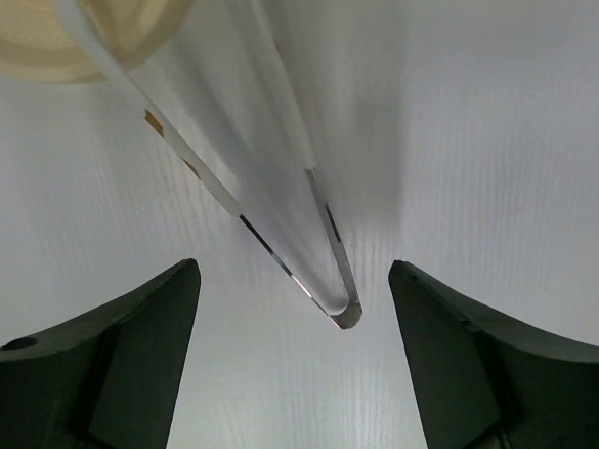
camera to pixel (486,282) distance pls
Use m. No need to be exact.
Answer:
0.20
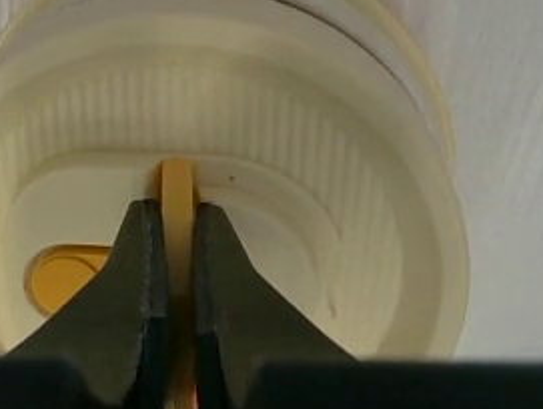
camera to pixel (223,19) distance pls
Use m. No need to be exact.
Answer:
0.14
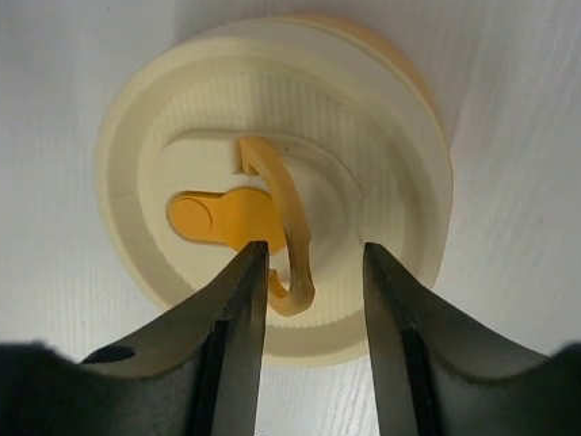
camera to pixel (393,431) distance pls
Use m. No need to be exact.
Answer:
0.09
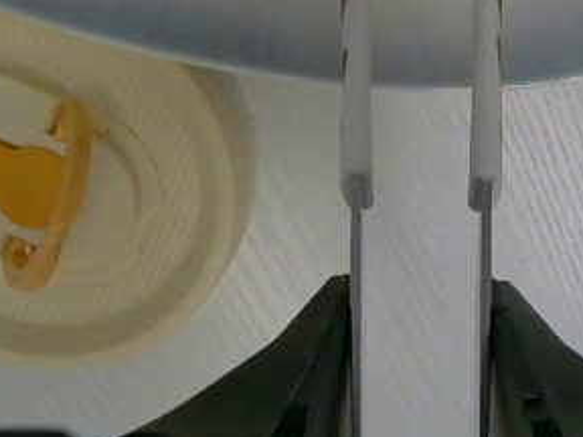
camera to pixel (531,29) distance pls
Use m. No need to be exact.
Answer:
0.22
